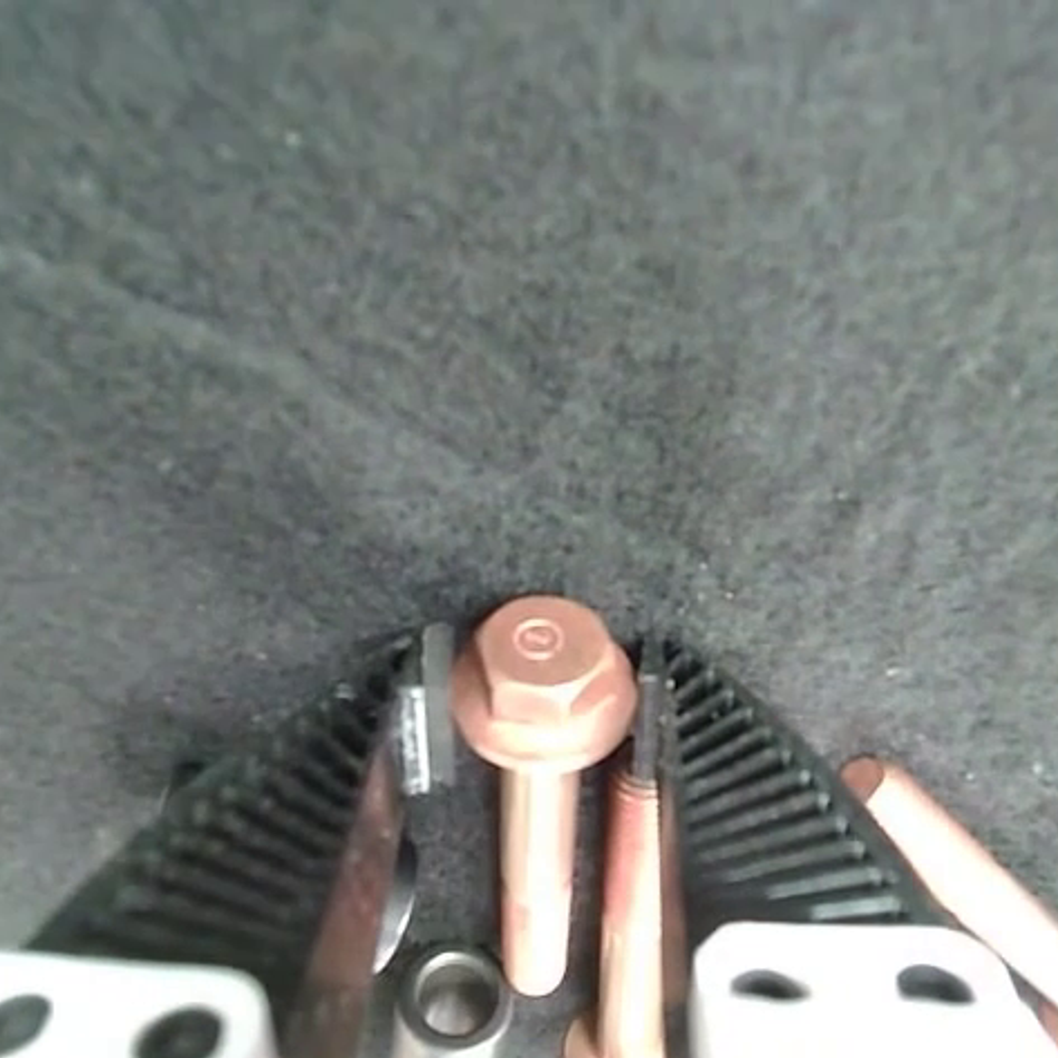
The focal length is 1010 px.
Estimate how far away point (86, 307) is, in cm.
11.1
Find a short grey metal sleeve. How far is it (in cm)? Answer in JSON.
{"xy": [452, 1005], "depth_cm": 15.6}
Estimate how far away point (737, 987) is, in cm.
7.8
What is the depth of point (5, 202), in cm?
10.6
